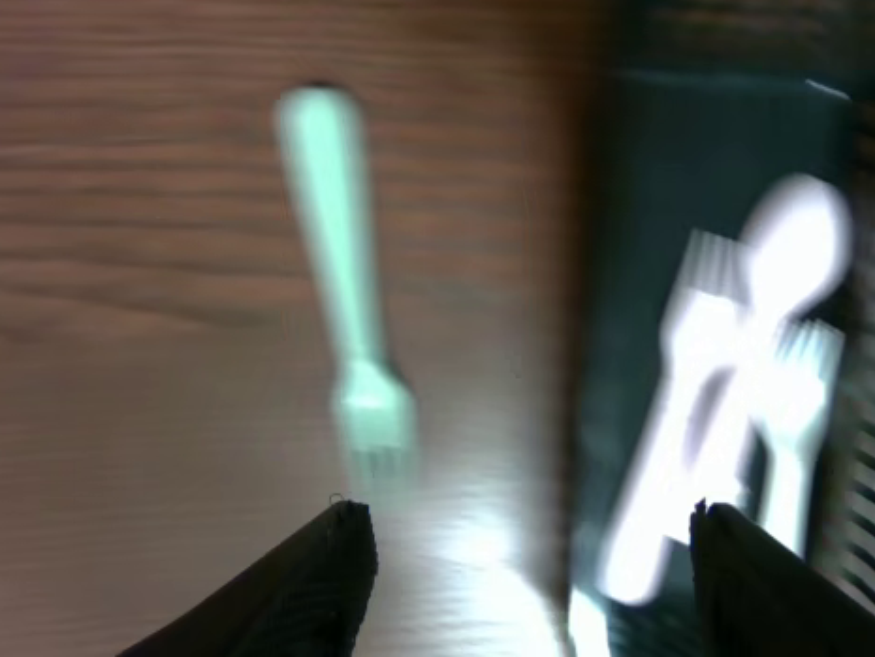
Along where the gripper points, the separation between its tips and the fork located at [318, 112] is 0.161 m.
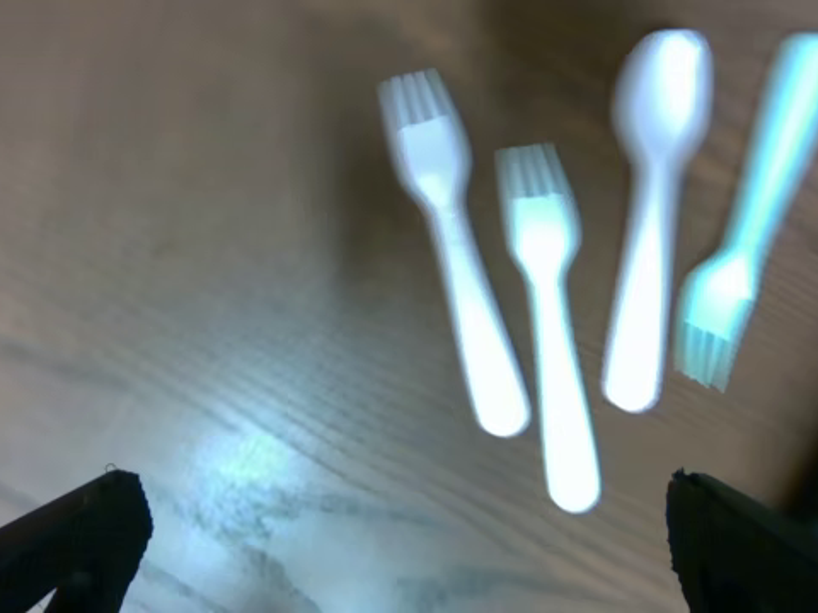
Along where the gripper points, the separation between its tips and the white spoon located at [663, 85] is 0.183 m.
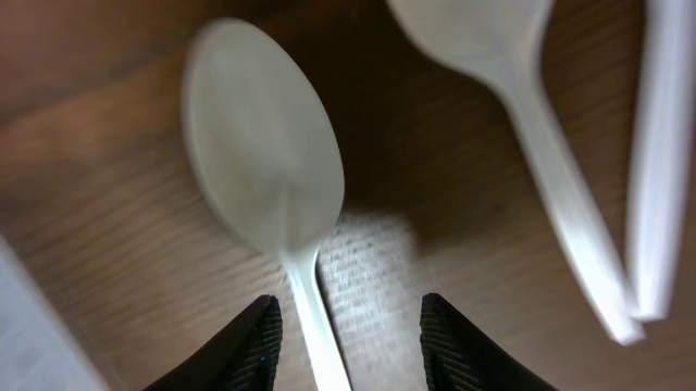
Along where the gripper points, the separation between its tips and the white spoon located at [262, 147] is 0.025 m.
